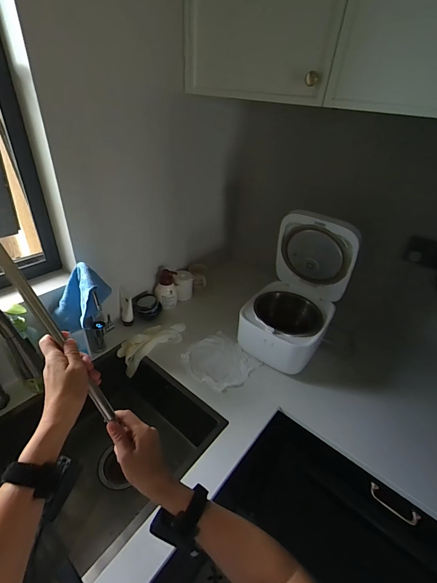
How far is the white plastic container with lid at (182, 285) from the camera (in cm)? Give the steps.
Endpoints: (182, 270), (186, 301)
Real span ~ 12.9 cm
Span in pixels = sqrt((186 - 182)**2 + (301 - 270)**2) = 31 px
Focal length ~ 290 px
Distance = focal length * real span / span in pixels = 290 * 12.9 / 31 = 120.7 cm
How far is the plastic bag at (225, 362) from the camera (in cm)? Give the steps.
Endpoints: (193, 343), (243, 384)
Real span ~ 21.1 cm
Span in pixels = sqrt((243 - 193)**2 + (384 - 343)**2) = 65 px
Distance = focal length * real span / span in pixels = 290 * 21.1 / 65 = 94.1 cm
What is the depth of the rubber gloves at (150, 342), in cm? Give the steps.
Endpoints: (126, 369), (185, 325)
Real span ~ 25.6 cm
Span in pixels = sqrt((185 - 126)**2 + (369 - 325)**2) = 74 px
Distance = focal length * real span / span in pixels = 290 * 25.6 / 74 = 100.3 cm
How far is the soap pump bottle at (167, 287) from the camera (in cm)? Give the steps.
Endpoints: (162, 269), (170, 309)
Real span ~ 15.7 cm
Span in pixels = sqrt((170 - 162)**2 + (309 - 269)**2) = 41 px
Distance = focal length * real span / span in pixels = 290 * 15.7 / 41 = 111.0 cm
